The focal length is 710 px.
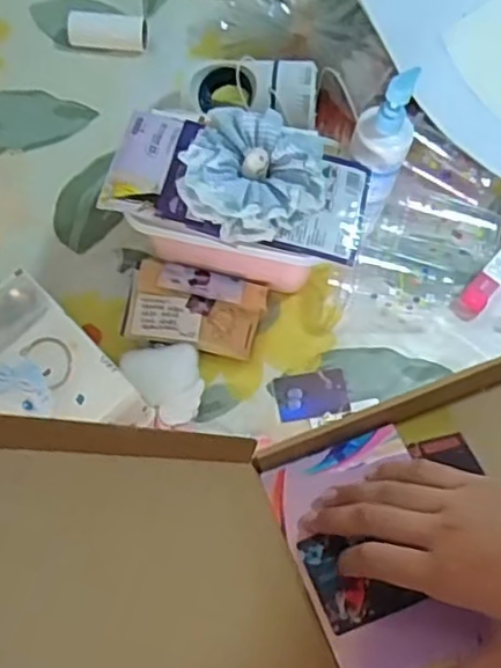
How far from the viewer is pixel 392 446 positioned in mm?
479

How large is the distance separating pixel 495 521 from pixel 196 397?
19.14 inches

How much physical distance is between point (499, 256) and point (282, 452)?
518mm

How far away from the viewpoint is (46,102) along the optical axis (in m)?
0.975

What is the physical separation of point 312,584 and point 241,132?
0.463 m

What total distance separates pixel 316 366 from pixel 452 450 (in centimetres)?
37.8

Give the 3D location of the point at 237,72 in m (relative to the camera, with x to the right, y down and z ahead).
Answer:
(-0.016, -0.327, 0.928)

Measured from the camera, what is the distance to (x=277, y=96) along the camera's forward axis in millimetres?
897

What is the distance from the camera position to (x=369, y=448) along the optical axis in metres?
0.478

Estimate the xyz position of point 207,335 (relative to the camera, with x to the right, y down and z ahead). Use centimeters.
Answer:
(-5.0, 0.4, 84.4)

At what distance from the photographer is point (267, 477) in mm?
476

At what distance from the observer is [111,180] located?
0.768 metres

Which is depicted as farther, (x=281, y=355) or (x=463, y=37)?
(x=463, y=37)

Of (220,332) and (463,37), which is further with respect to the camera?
(463,37)

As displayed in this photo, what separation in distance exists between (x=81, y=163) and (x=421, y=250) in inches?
17.86

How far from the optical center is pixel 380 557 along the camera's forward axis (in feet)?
1.281

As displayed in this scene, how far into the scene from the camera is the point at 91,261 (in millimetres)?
906

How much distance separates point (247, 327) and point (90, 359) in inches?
7.76

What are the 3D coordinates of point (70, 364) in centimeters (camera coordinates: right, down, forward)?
(-19.5, 3.5, 77.3)

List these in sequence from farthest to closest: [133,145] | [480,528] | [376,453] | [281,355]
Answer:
[281,355] → [133,145] → [376,453] → [480,528]

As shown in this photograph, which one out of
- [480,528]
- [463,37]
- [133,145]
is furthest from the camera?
[463,37]

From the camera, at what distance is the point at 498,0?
974mm

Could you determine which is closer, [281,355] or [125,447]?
[125,447]
